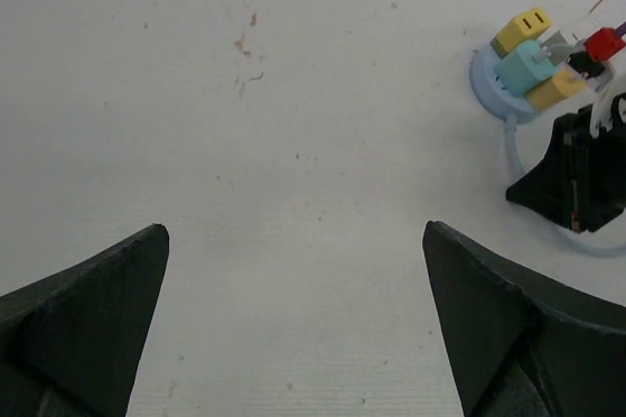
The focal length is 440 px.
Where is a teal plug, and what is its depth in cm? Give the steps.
Location: (523, 68)
Opposite edges: (512, 52), (535, 84)
Apparent size = sqrt((535 - 512)^2 + (84 - 52)^2) = 39 px
Actual size ≈ 4.0 cm
Depth = focal length * actual size / apparent size = 440 * 4.0 / 39 = 45.1 cm
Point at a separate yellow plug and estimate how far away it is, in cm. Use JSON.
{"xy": [563, 85], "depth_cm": 43.1}
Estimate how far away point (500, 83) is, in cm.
46.6
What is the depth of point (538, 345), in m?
0.074
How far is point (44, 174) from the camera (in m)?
0.372
